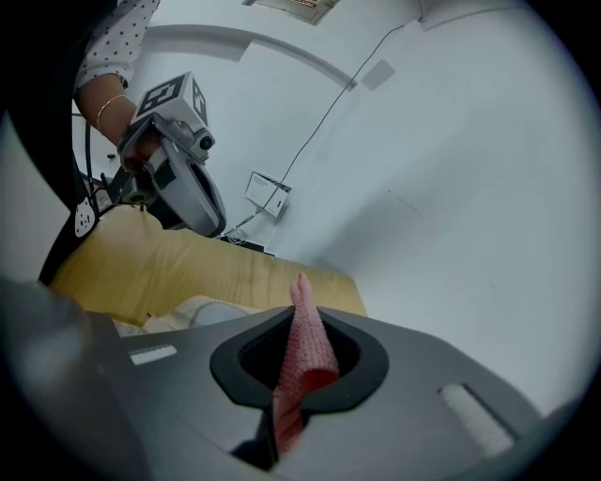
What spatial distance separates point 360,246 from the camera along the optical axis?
0.399m

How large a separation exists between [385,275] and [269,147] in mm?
896

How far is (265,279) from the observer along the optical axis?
0.830 feet

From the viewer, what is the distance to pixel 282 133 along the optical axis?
2.403 feet

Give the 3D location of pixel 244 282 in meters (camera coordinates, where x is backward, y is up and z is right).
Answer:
(-0.226, -0.076, -0.098)

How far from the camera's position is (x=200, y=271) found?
0.196 meters

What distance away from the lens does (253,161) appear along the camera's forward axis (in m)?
0.817

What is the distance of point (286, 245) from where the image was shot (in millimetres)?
926

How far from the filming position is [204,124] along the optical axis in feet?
0.407

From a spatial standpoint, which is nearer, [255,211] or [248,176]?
[248,176]

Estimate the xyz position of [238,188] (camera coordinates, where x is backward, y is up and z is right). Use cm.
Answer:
(-91.5, 34.7, -44.3)

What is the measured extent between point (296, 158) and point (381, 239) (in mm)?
755

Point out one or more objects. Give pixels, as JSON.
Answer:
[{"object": "cloth", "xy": [306, 348]}]

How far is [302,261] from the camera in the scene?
691mm

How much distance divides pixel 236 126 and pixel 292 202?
0.651 meters

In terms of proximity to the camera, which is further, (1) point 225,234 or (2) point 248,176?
(1) point 225,234

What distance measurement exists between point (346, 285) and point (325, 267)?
6.70 inches

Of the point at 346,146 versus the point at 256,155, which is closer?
the point at 346,146
